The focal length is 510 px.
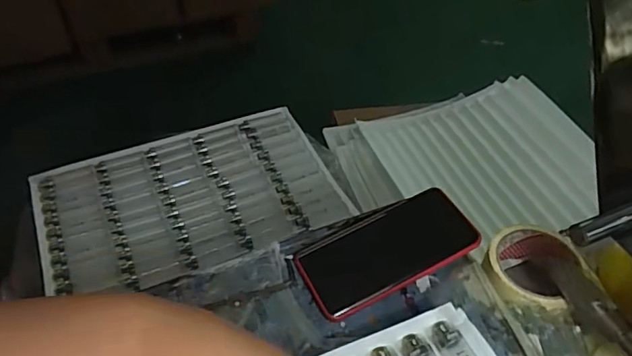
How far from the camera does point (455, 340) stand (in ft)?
1.279

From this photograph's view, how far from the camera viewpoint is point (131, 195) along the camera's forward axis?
2.771 feet

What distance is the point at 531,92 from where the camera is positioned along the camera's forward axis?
1036mm

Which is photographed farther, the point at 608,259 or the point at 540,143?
the point at 540,143

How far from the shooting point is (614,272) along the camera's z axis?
530 mm

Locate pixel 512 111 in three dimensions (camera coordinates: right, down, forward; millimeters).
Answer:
(404, -136, 1047)

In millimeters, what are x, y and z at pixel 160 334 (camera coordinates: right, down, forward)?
(-83, 83, 272)

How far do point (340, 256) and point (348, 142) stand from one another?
0.557 meters

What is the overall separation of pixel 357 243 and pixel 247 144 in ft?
1.588

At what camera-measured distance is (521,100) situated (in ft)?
3.412

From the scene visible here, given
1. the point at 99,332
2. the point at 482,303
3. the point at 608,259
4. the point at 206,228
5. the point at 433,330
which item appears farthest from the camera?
the point at 206,228

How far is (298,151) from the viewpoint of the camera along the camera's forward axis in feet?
3.047

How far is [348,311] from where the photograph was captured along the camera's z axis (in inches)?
17.40

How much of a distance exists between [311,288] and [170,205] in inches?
17.83

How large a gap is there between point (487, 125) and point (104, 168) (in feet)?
2.421

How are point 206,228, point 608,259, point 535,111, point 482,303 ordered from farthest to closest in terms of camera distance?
point 535,111
point 206,228
point 608,259
point 482,303

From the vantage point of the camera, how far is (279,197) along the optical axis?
85.1 cm

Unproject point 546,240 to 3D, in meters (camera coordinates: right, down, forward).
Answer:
(0.236, 0.064, 0.523)

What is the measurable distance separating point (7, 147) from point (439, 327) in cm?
173.2

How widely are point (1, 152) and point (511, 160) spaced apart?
5.132 feet

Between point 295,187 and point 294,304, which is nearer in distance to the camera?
point 294,304

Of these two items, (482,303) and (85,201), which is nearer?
(482,303)

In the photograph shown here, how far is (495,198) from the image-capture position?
3.437ft
